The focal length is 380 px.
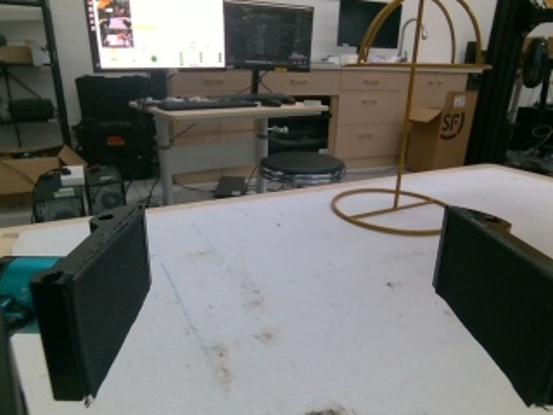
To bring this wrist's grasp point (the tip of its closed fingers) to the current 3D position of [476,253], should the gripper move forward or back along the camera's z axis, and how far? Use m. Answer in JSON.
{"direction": "back", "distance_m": 0.027}

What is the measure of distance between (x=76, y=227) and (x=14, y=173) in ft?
6.897

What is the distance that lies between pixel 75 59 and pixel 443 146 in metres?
2.820

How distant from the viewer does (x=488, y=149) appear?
1.480 metres

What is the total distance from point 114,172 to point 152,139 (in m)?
0.960

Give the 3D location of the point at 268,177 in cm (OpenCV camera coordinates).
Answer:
(-3.0, -10.8, 133.5)

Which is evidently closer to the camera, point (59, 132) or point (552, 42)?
point (59, 132)

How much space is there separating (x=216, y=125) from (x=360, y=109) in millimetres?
1162

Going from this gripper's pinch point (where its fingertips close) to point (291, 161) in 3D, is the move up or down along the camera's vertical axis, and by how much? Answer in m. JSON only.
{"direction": "up", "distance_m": 0.177}

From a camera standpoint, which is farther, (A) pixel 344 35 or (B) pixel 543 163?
(B) pixel 543 163

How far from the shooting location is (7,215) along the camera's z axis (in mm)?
2065

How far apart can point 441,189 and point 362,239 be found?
251mm

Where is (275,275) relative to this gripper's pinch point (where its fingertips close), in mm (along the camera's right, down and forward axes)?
(-5, 54, 223)

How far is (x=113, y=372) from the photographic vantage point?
22.2 centimetres

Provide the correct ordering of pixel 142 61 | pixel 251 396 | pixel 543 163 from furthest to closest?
pixel 543 163 > pixel 142 61 > pixel 251 396

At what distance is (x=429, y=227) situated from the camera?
45.0cm

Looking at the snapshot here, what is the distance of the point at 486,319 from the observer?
0.274 ft

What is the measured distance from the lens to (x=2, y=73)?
253.8 cm

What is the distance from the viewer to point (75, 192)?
1.390 meters

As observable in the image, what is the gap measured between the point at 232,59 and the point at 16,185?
1448 mm

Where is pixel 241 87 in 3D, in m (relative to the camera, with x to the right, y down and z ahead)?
(-0.250, -0.837, 2.601)

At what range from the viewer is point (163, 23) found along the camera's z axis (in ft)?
5.259

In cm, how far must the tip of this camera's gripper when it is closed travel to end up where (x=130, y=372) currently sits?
17.0

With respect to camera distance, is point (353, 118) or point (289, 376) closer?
point (289, 376)

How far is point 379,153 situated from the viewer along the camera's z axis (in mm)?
3186

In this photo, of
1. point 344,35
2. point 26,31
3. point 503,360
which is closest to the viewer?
point 503,360

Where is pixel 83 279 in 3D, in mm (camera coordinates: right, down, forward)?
(-35, 13, 65)
